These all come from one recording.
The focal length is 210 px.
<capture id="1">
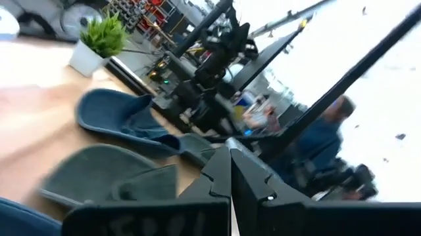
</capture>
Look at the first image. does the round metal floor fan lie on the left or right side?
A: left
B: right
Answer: A
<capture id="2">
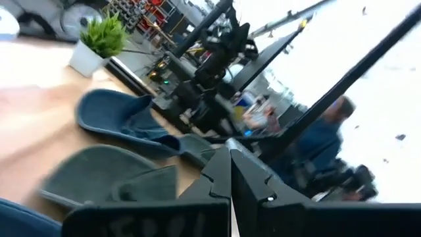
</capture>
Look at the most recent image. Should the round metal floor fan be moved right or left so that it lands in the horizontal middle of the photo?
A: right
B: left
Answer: A
